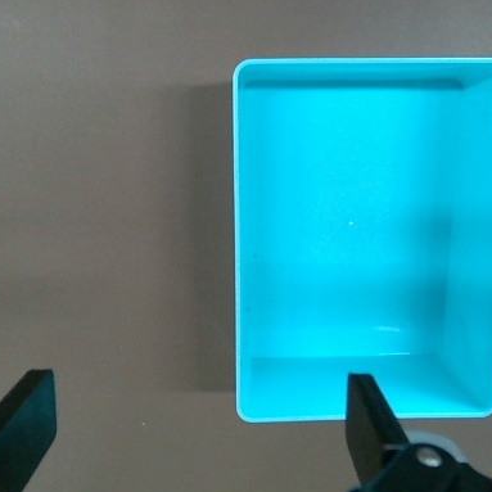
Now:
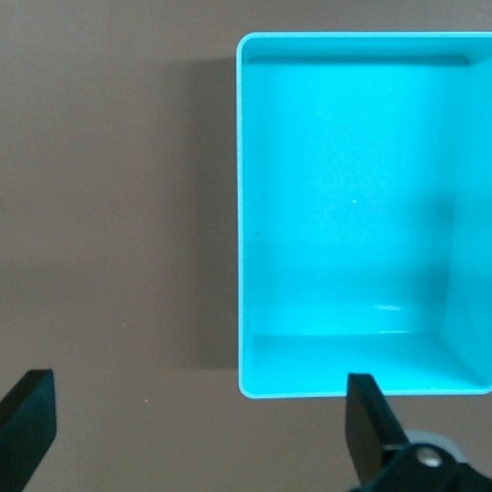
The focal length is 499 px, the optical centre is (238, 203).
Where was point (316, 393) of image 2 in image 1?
[315, 417]
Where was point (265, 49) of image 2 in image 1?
[261, 74]
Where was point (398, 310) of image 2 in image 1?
[397, 331]
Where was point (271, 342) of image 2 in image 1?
[270, 364]
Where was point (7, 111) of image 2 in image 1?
[7, 134]
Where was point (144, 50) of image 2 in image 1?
[143, 75]
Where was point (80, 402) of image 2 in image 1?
[76, 427]
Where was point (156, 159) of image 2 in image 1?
[154, 182]
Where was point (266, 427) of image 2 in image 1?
[265, 451]
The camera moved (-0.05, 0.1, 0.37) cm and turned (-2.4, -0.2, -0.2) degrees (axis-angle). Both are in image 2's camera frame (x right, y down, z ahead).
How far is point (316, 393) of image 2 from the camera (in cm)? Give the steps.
Match in image 1: (315, 417)
Lens distortion: small
With the camera's turn undone = (315, 417) rotated by (2.4, 0.2, 0.2) degrees = (315, 393)
Shift in x = 315 - 316 = -1 px, too small to triangulate
Estimated depth ≈ 45.0 cm
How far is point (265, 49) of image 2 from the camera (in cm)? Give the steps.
Match in image 1: (261, 74)
Lens distortion: small
With the camera's turn undone = (261, 74) rotated by (2.4, 0.2, 0.2) degrees = (264, 52)
Shift in y = 52 - 49 = 3 px, too small to triangulate
Estimated depth ≈ 43.6 cm
